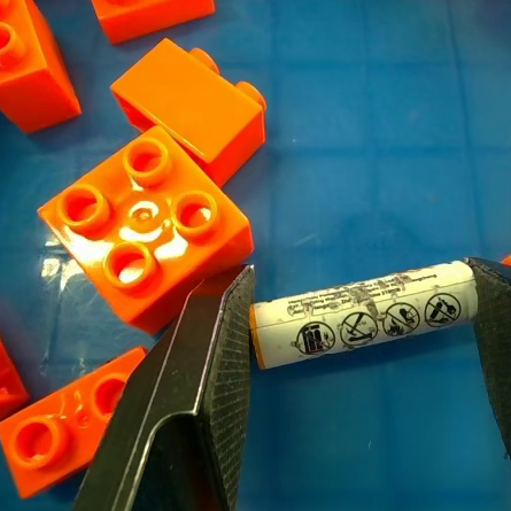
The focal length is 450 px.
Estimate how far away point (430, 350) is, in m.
0.106
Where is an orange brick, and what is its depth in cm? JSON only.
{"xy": [146, 223], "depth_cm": 9.3}
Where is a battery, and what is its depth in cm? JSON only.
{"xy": [332, 320], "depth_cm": 9.7}
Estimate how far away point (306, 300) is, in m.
0.099
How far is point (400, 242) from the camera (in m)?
0.115
